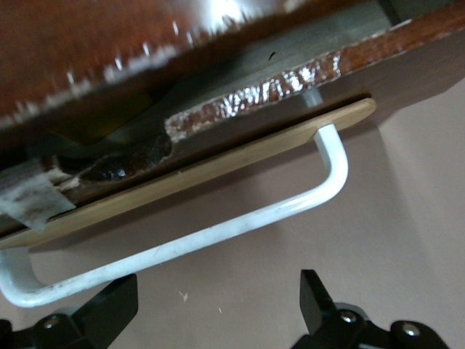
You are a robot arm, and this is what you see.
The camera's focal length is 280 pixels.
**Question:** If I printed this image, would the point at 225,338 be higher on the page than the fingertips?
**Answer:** no

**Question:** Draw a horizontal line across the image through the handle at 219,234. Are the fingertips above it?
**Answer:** no

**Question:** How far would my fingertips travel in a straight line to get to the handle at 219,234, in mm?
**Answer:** 58 millimeters

